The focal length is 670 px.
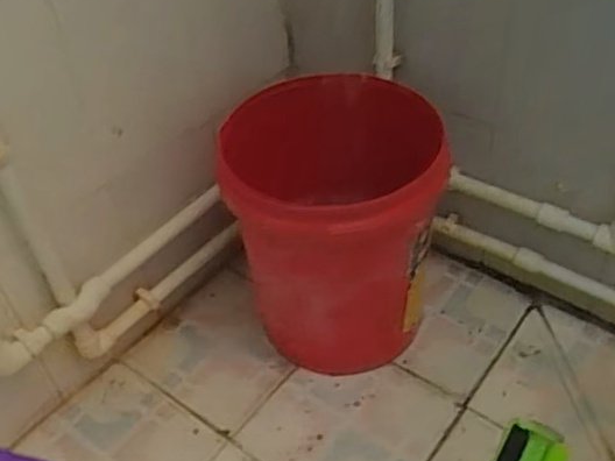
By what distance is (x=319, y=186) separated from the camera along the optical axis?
0.95 m

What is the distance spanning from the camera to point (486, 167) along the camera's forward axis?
3.246 ft

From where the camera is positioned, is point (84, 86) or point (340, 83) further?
point (340, 83)

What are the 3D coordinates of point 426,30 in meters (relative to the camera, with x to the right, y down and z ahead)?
(0.167, -0.280, 0.931)

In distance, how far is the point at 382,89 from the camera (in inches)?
36.17

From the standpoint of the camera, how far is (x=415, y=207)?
2.669ft

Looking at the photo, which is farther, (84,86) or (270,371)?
(270,371)

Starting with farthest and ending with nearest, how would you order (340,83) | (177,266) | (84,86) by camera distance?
(177,266), (340,83), (84,86)

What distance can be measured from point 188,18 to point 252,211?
282 mm

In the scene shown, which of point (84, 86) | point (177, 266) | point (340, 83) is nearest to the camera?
point (84, 86)

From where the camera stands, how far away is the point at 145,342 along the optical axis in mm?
1068

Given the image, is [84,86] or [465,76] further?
[465,76]

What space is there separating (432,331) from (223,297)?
1.147ft

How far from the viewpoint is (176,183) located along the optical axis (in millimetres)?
988

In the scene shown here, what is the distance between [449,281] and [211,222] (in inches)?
16.09

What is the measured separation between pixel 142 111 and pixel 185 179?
0.410 feet

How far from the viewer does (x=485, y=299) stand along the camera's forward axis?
1094mm

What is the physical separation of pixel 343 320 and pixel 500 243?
1.036 ft

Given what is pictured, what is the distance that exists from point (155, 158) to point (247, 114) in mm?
153

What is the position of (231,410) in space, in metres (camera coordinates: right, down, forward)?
(-0.109, 0.258, 0.977)

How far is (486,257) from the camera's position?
109.4cm

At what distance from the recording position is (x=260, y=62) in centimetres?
108.0

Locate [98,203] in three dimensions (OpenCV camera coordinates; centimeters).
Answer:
(-27.9, -3.7, 91.1)
